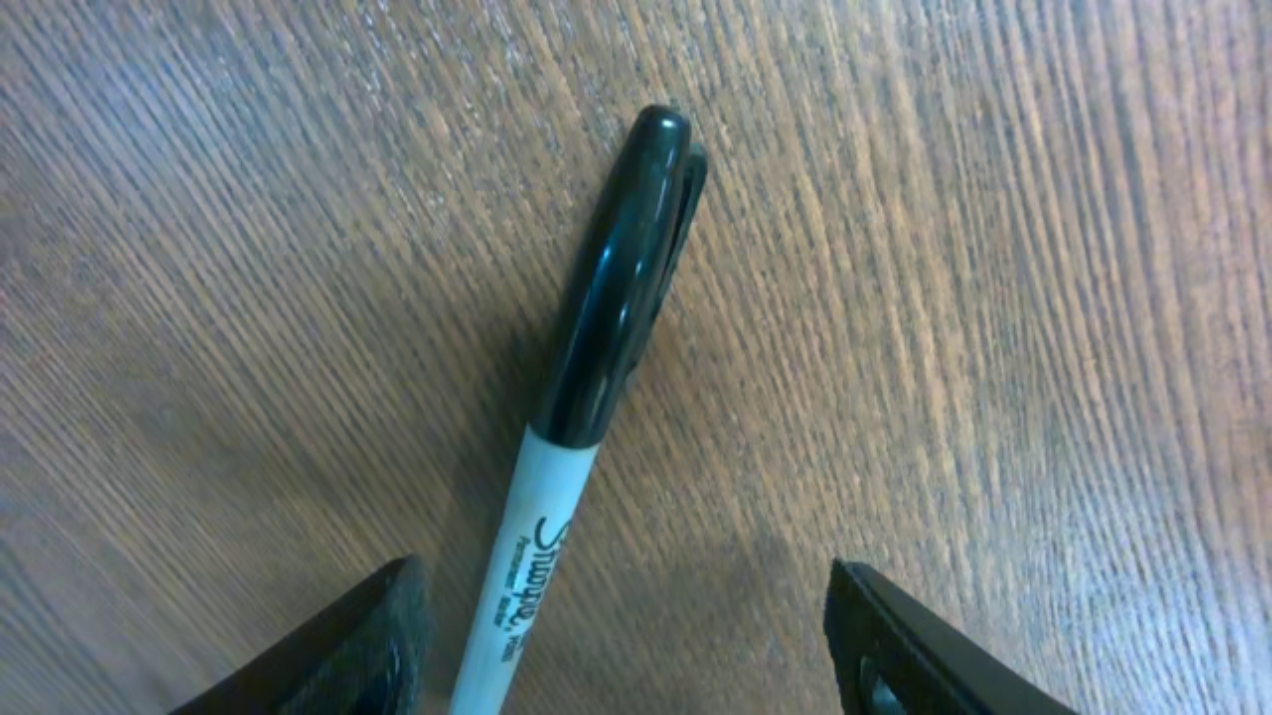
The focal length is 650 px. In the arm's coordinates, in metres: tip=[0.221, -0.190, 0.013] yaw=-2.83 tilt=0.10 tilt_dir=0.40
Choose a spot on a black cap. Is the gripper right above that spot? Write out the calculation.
Black cap: at (642, 217)
Going straight down, the gripper lands at: (644, 488)
Gap right in the image ~ 0.000 m
Gap up in the image ~ 0.050 m
Image right, in the arm's axes = (cos(yaw), sin(yaw)) = (cos(-2.83), sin(-2.83)) = (-0.952, -0.307)
Image up, in the arm's axes = (-sin(yaw), cos(yaw)) = (0.307, -0.952)
Move = gap right * image right + gap up * image up = 0.000 * (-0.952, -0.307) + 0.050 * (0.307, -0.952) = (0.015, -0.048) m
New position = tip + move = (0.221, -0.190) + (0.015, -0.048) = (0.236, -0.238) m
Distance to move = sqrt(0.015**2 + (-0.048)**2) = 0.050 m
Lined up (within 0.02 m)? 0.050 >= 0.02, so no
